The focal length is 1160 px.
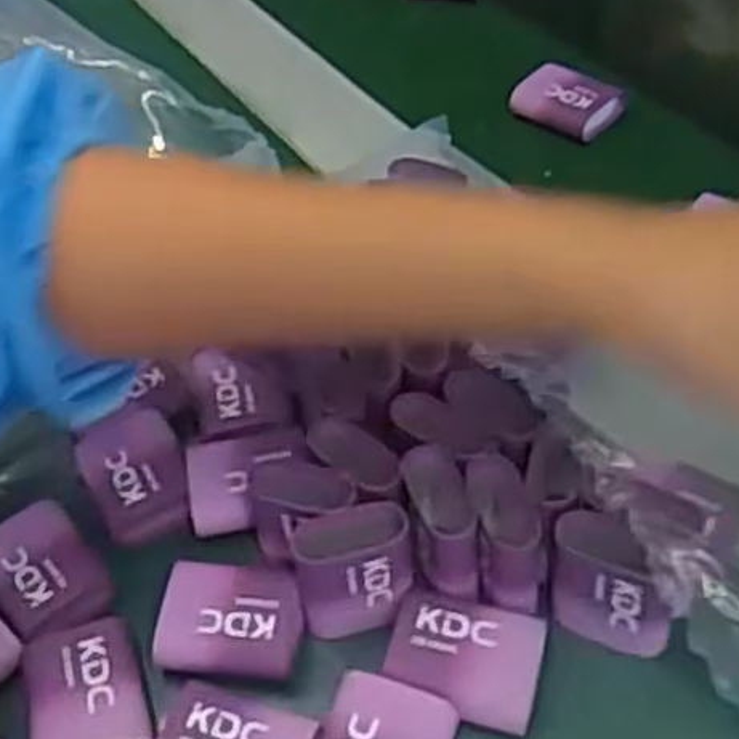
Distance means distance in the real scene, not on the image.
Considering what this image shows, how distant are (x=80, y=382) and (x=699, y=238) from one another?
0.183 meters

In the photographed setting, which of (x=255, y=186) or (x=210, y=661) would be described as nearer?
(x=255, y=186)

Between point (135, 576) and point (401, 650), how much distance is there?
93 mm

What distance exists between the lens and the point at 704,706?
343 millimetres

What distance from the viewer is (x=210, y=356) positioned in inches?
16.51

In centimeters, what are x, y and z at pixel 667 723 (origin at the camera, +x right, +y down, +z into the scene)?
(8.3, 9.8, 34.1)

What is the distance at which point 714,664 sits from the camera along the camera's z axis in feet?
1.058

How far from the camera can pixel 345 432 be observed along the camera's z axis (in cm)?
37.2

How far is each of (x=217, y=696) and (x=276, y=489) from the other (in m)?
0.061

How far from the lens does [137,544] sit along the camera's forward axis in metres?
0.388

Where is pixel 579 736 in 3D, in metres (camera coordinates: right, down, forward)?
(0.059, 0.103, 0.341)

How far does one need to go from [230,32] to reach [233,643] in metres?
0.356

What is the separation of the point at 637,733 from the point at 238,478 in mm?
143

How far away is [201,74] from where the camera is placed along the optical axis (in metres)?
0.594

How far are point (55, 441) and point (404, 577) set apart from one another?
0.473 ft

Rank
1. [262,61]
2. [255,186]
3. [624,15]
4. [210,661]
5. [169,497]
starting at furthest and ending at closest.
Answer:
[624,15] → [262,61] → [169,497] → [210,661] → [255,186]

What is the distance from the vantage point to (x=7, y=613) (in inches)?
14.20

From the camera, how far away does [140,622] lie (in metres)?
0.366

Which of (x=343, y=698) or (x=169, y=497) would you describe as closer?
(x=343, y=698)

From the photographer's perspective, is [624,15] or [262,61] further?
[624,15]

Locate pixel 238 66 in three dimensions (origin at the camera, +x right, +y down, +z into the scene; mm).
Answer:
(-70, -161, 599)

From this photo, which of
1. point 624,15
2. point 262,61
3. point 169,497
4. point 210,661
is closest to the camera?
point 210,661

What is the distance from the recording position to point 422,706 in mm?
332
